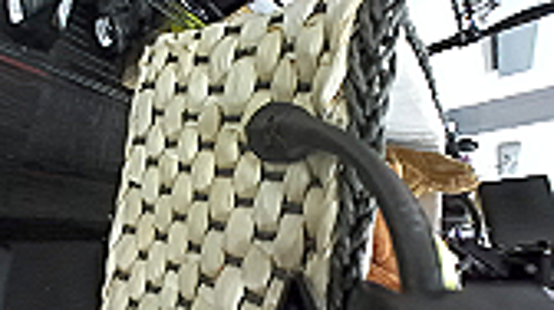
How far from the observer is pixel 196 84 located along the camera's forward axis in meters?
0.177

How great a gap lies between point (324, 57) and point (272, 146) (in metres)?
0.047

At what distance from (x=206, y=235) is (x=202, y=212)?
13 millimetres

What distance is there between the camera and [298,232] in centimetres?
13.7

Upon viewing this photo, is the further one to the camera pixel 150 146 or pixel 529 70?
pixel 529 70

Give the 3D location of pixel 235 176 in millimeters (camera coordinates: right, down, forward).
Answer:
(-20, 7, 159)

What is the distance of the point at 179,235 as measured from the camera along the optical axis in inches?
6.96

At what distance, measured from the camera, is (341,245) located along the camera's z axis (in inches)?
4.72

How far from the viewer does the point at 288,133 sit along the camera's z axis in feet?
0.425

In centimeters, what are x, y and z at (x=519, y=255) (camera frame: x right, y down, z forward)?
(31.0, 11.6, 36.9)

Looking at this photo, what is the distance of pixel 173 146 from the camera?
0.604 feet

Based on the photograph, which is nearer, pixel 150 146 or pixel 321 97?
pixel 321 97

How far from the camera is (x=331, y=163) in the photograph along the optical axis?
126mm

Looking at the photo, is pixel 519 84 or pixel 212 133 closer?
pixel 212 133

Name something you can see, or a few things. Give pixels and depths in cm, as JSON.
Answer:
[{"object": "rectangular cream-and-dark woven basket", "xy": [222, 183], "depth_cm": 16.3}]

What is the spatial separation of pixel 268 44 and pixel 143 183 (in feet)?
0.394

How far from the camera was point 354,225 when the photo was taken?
0.120 metres

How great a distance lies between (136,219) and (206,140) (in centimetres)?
7.7
